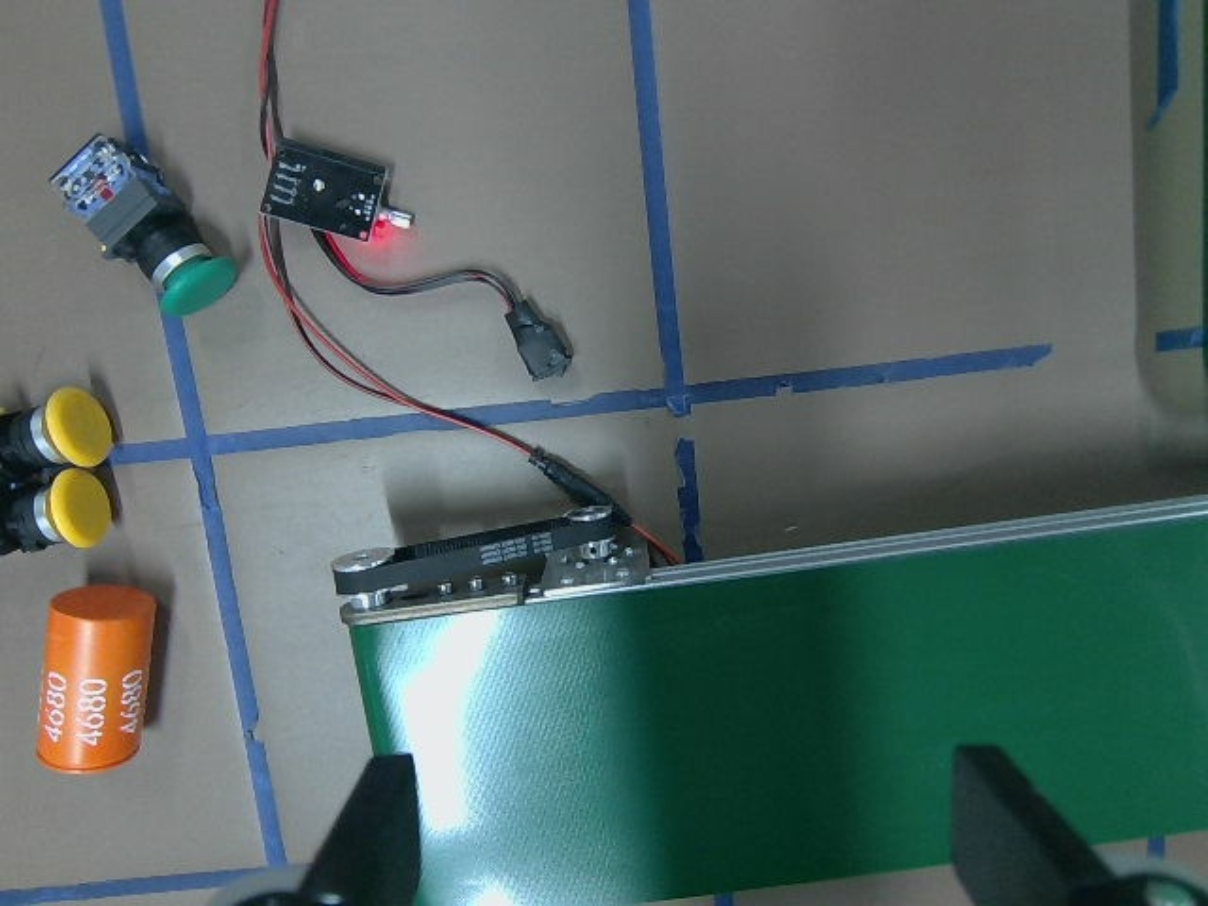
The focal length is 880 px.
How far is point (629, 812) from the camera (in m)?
0.391
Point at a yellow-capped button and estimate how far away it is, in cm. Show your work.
Location: (78, 501)
Edges: (61, 472), (97, 543)
Size in the image = √((97 − 61)² + (543 − 472)²) = 80 px
Physical size ≈ 3.8 cm
Depth = focal length × physical size ÷ size in the image = 880 × 3.8 ÷ 80 = 41.8 cm
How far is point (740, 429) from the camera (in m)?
0.437
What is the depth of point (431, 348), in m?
0.428
